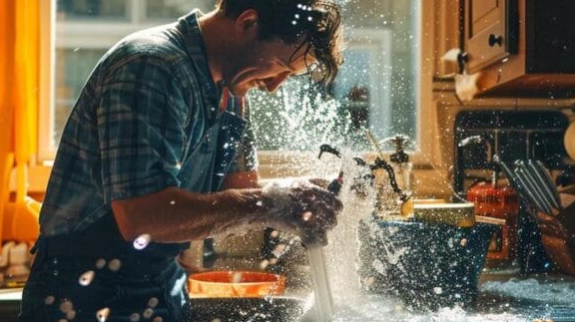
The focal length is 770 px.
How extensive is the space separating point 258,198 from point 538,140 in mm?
1402

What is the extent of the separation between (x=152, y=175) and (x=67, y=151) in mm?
250

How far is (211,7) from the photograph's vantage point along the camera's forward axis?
3.21 metres

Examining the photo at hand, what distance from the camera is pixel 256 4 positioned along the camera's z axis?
1.61 m

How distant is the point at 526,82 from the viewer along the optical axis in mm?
2107

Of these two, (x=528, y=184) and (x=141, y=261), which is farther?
(x=528, y=184)

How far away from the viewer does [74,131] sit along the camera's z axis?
1482 millimetres

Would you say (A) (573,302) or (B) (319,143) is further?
(B) (319,143)

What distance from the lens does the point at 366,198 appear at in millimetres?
1923

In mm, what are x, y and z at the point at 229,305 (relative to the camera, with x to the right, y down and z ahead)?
(-136, 339, 1796)

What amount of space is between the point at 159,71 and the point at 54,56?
63.1 inches

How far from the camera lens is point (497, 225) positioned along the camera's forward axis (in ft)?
5.78

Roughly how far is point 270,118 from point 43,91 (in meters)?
0.81

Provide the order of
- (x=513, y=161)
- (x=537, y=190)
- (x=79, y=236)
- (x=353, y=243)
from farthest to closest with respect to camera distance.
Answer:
1. (x=513, y=161)
2. (x=537, y=190)
3. (x=353, y=243)
4. (x=79, y=236)

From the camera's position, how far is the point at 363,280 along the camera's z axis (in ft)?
5.77

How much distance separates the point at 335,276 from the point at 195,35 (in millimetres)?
641

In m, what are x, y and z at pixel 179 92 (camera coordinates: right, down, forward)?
(-0.20, -0.12, 1.41)

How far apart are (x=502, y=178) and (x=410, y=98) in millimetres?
500

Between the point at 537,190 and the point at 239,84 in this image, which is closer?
the point at 239,84

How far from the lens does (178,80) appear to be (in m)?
1.41

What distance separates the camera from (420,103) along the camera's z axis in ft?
9.02

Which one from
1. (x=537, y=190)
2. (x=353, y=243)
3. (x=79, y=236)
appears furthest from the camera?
(x=537, y=190)

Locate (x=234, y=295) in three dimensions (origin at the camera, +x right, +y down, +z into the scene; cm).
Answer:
(-13, 32, 183)
